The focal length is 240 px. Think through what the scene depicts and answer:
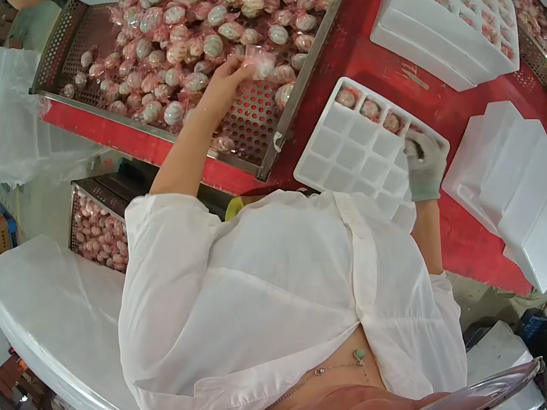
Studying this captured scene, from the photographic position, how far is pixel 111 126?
613 mm

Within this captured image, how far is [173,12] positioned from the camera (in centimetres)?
40.2

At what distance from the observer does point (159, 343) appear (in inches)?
5.94

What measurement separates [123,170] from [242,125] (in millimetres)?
1102

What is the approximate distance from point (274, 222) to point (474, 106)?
0.66 m

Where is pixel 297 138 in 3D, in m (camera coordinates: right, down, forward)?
(0.057, -0.162, 0.571)

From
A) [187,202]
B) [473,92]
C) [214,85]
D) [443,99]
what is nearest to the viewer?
[187,202]

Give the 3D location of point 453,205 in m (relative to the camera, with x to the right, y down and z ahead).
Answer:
(0.533, 0.004, 0.568)

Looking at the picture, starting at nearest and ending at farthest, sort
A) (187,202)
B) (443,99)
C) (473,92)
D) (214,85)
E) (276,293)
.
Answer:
(276,293) → (187,202) → (214,85) → (473,92) → (443,99)

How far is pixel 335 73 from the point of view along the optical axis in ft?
1.71

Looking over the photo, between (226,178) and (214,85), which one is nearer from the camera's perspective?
(214,85)

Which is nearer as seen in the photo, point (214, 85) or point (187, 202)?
point (187, 202)

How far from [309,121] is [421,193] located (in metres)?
0.32

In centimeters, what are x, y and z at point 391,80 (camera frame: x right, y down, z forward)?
(30.4, -32.3, 51.0)

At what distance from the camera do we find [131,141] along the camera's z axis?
0.61m

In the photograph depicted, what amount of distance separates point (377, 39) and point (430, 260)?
0.53m

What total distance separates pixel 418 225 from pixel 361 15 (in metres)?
0.56

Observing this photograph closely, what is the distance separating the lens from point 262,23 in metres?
0.49

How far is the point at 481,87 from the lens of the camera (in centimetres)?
38.7

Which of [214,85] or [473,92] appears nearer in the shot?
[214,85]

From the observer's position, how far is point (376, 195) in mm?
510

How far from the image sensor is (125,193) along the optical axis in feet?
3.50

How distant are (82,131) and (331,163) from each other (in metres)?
0.83
